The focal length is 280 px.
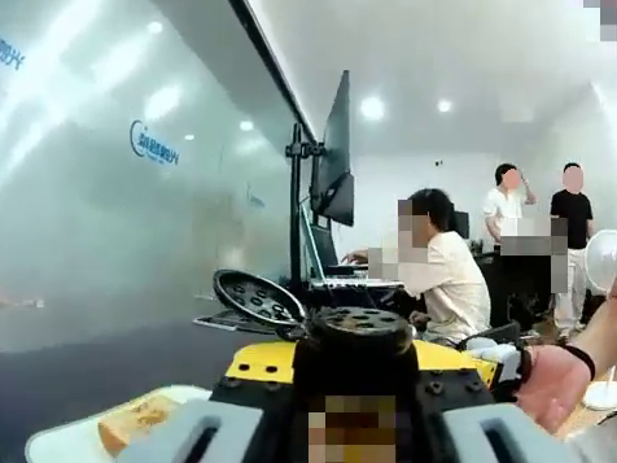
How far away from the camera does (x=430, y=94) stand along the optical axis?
205.4cm

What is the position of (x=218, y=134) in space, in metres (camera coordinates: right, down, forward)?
(-0.416, -0.430, 1.133)

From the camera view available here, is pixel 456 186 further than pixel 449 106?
Yes

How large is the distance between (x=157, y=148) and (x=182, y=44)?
430 mm

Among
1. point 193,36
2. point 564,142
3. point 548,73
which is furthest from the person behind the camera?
point 564,142

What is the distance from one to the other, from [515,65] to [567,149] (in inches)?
61.13

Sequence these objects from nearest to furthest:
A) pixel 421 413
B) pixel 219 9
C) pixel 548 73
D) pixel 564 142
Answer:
pixel 421 413 → pixel 219 9 → pixel 548 73 → pixel 564 142

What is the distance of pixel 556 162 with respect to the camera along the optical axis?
86.49 inches

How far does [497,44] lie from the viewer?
4.128ft

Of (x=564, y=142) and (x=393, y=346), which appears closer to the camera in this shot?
(x=393, y=346)

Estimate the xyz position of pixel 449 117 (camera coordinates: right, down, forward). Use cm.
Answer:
(142.0, -118.4, 236.6)

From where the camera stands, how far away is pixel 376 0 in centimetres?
115.5

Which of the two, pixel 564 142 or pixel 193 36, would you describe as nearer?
pixel 193 36

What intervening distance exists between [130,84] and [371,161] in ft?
10.571

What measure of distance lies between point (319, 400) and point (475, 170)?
3.689m

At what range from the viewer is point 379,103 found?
2307 mm

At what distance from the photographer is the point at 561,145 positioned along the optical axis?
205.9 centimetres

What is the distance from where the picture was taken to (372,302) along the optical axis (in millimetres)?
742

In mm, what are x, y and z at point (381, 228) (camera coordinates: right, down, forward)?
(939, -33, 3428)

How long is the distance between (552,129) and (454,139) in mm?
1292

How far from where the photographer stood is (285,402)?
6.9 cm

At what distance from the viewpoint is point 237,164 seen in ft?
4.380

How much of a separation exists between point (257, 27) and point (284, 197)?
4.099 ft
